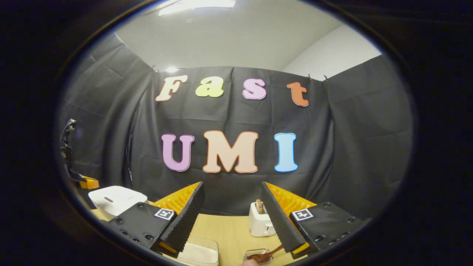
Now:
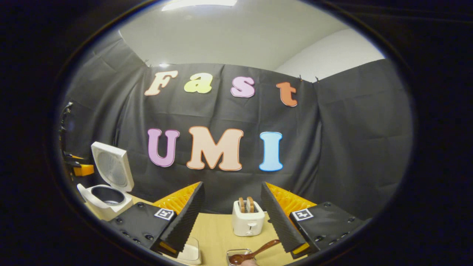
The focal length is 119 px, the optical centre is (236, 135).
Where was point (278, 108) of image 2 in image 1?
[290, 109]
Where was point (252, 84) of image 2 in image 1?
[263, 86]
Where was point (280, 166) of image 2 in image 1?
[295, 167]
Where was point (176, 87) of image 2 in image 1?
[187, 92]
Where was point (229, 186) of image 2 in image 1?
[245, 188]
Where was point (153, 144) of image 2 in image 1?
[168, 149]
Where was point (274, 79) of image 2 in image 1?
[284, 80]
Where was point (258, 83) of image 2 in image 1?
[269, 84]
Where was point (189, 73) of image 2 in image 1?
[198, 77]
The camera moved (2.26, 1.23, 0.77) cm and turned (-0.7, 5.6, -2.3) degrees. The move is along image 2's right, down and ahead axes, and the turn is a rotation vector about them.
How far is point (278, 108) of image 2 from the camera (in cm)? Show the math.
Same point in image 1: (290, 109)
Lens distortion: too large to triangulate
Depth: about 96.3 cm
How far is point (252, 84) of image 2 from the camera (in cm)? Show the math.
Same point in image 1: (263, 86)
Lens distortion: too large to triangulate
Depth: about 98.3 cm
